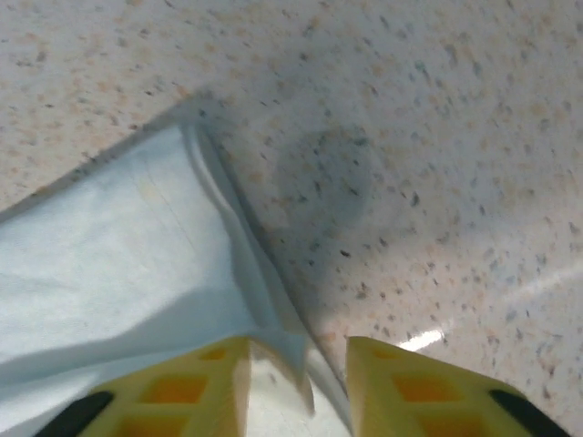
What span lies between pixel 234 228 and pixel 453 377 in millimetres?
75

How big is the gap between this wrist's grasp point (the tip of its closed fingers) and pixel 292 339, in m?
0.024

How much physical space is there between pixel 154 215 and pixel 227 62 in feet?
0.181

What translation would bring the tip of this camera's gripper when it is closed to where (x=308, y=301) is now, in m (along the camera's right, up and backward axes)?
(0.004, 0.007, -0.030)

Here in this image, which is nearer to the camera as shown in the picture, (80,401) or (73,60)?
(80,401)

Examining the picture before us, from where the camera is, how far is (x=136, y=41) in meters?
0.114

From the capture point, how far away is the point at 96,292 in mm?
124

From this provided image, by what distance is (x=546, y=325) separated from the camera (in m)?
0.117

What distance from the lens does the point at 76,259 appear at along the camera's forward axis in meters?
0.123

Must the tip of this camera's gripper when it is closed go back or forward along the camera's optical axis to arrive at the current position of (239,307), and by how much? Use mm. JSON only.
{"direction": "forward", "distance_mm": 24}

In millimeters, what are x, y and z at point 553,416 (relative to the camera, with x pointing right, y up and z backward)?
(90, -67, -122)

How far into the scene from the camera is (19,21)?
0.116 m

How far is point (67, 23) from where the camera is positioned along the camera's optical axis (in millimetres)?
115

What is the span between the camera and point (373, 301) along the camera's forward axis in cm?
12.1

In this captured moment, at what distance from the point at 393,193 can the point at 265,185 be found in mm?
42

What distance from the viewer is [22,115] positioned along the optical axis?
0.397 ft

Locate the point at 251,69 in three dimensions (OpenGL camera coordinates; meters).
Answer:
(-0.013, 0.048, -0.113)

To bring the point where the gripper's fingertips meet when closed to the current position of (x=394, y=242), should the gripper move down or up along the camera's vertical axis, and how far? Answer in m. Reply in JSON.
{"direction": "up", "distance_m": 0.028}

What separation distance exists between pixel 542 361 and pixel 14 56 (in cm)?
20.5

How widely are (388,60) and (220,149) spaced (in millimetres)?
60

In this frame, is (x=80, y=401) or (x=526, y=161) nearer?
(x=80, y=401)

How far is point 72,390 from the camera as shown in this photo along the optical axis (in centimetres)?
12.6

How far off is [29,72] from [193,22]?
5.9 centimetres

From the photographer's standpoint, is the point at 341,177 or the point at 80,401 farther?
the point at 341,177

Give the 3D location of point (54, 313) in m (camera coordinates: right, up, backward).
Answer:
(-0.085, -0.033, -0.126)
